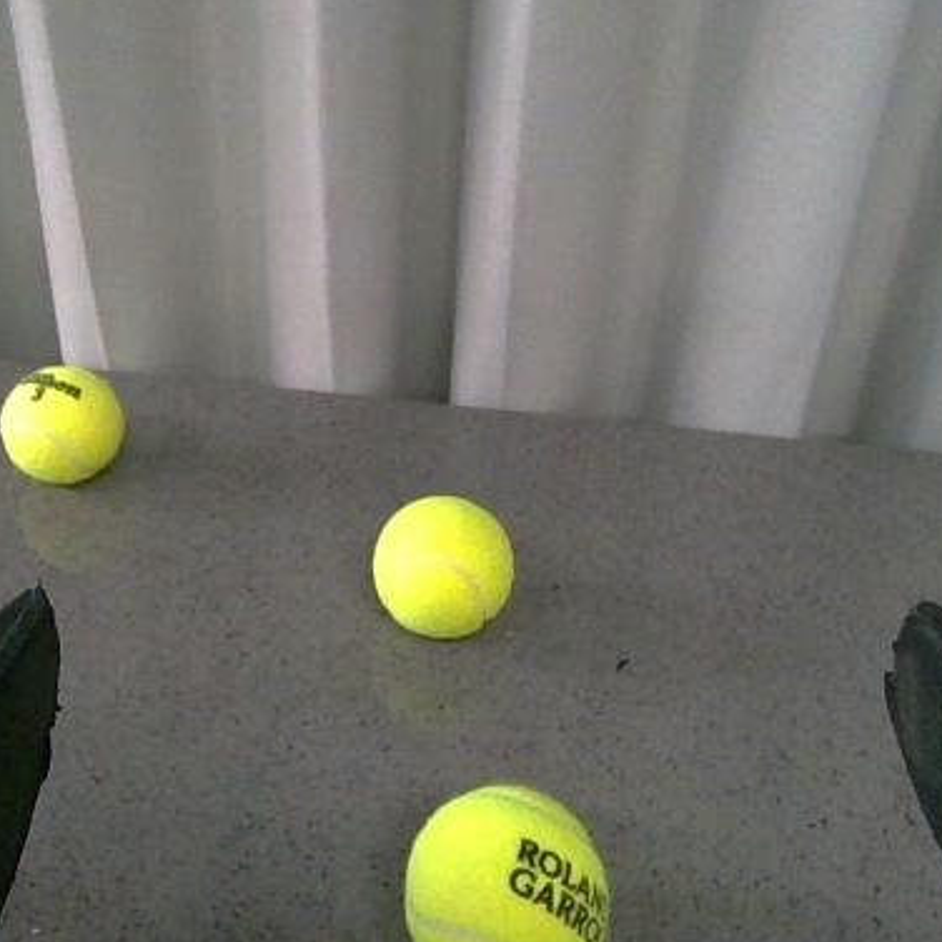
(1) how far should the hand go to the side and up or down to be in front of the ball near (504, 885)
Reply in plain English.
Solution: The end effector points straight at the ball near (504, 885) after shifting 30 mm to the right and 208 mm down.
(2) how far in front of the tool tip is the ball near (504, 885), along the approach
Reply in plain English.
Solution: In the gripper's forward direction, the gap from the tips to the ball near (504, 885) measures 111 mm.
